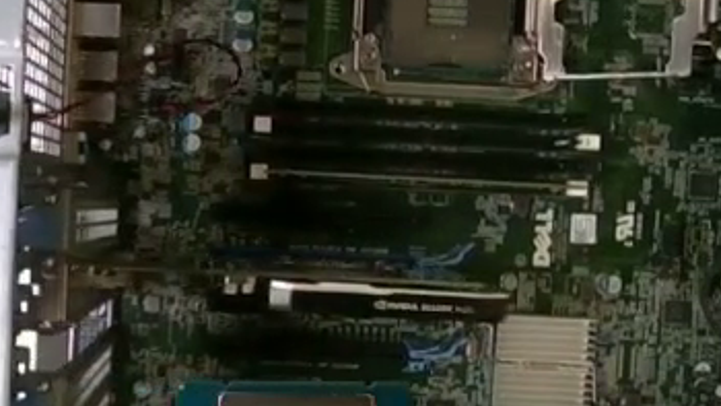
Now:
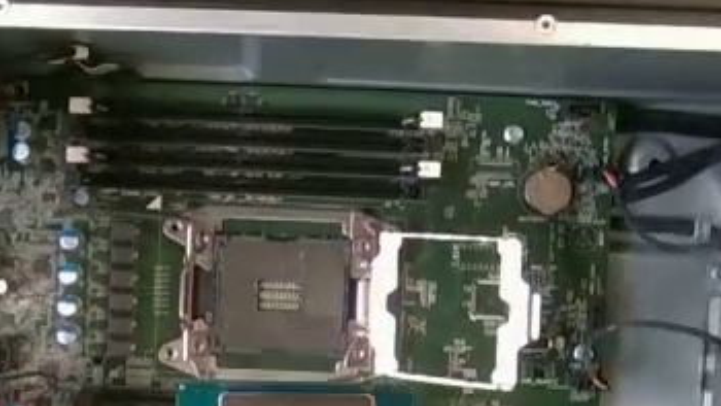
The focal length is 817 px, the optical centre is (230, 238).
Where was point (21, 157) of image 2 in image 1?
out of view
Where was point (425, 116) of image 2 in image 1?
out of view
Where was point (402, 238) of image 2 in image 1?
out of view
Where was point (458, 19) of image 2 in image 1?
out of view
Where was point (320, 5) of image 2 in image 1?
out of view
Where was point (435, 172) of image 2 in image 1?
out of view
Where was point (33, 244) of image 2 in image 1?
out of view
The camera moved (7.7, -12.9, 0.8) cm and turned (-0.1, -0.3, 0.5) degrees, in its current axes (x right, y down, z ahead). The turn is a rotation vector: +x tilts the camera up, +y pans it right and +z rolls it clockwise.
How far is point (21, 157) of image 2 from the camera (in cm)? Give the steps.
Match in image 1: out of view, so can't triangulate
Estimated depth: about 35.3 cm
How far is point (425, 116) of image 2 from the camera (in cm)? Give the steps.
Match in image 1: out of view, so can't triangulate
Estimated depth: about 33.8 cm
